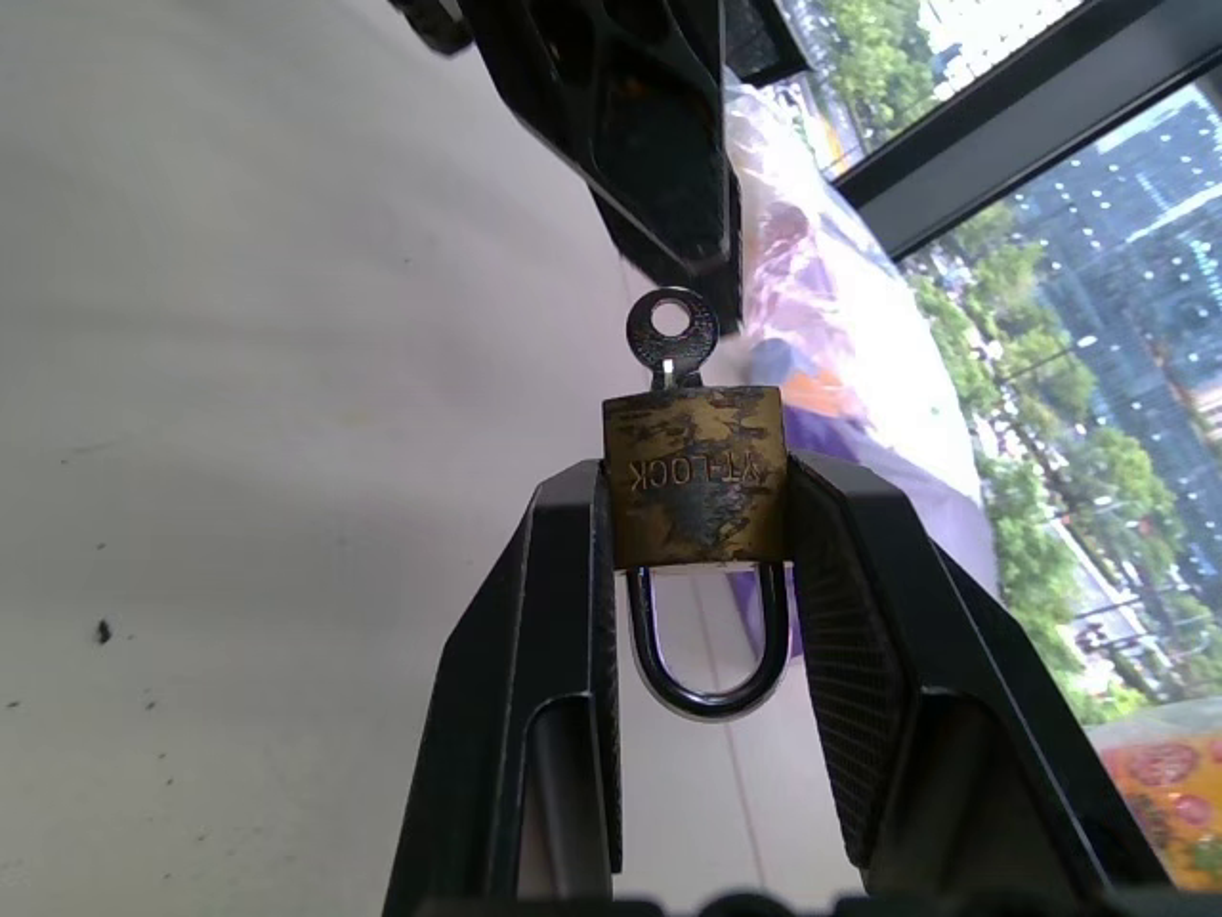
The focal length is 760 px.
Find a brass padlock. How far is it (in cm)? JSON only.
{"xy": [694, 463], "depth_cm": 9.7}
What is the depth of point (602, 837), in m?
0.068
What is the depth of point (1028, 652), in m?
0.064
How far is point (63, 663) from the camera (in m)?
0.155
